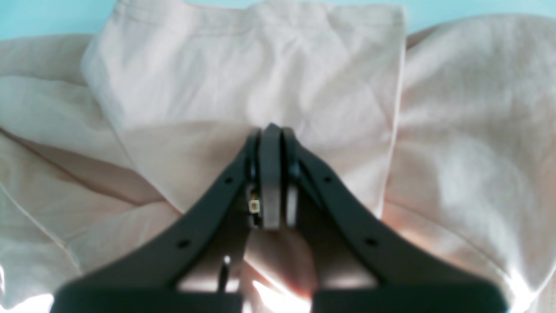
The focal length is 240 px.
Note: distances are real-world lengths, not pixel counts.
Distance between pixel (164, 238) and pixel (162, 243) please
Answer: Around 0.002 m
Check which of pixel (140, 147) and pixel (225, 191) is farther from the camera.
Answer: Pixel (140, 147)
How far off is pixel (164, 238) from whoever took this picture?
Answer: Around 0.061 m
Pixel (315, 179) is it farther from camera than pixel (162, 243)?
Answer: Yes
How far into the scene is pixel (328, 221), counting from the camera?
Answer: Around 0.071 m
